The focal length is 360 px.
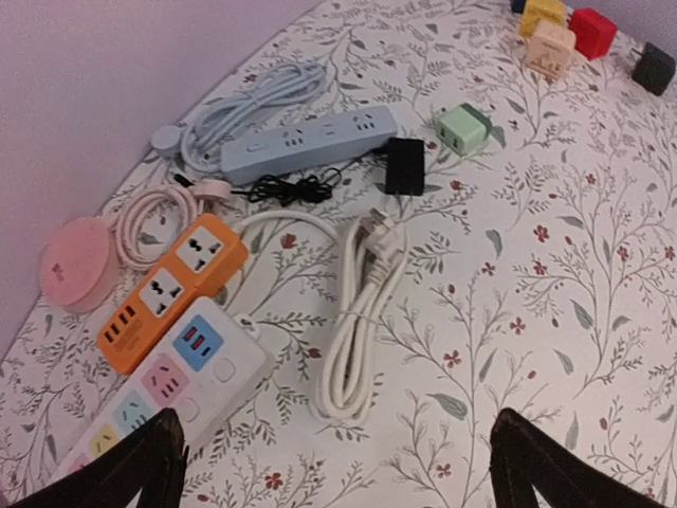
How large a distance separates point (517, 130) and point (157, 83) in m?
0.414

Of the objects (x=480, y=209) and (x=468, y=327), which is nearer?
(x=468, y=327)

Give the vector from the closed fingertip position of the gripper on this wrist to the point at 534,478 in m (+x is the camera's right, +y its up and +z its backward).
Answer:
(0.048, -0.003, 0.027)

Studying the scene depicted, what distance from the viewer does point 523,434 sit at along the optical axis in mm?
75

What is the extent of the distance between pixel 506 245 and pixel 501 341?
0.284ft

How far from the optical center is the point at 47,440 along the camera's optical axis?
0.250 m

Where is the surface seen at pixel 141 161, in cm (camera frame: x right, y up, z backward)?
(-23.7, 10.6, -38.8)

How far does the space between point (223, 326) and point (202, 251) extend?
0.069m

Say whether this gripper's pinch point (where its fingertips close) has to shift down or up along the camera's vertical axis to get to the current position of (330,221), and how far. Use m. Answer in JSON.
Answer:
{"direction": "up", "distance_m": 0.077}

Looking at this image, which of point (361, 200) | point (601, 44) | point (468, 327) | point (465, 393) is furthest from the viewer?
point (601, 44)

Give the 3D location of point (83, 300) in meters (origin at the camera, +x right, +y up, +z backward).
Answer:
(-0.245, -0.050, -0.288)

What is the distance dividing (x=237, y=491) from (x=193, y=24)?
18.86 inches

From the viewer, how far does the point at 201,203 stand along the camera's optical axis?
1.064 ft

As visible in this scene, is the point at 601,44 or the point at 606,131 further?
the point at 601,44

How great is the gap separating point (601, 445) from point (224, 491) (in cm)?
30.8

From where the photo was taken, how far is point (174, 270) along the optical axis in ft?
0.930

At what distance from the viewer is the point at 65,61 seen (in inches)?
9.60

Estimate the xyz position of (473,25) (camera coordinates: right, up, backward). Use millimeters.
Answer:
(208, 337, -448)

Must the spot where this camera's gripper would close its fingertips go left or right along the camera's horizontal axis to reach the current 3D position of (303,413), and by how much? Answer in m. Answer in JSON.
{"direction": "left", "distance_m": 0.025}

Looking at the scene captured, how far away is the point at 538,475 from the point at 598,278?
28.5 cm

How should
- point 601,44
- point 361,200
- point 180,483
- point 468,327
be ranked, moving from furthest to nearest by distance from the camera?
point 601,44 > point 361,200 > point 468,327 > point 180,483

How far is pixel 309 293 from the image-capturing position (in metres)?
0.296

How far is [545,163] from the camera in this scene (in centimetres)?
32.9

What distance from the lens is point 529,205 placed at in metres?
0.311

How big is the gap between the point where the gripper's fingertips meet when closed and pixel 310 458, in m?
0.181

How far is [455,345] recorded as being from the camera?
0.265m
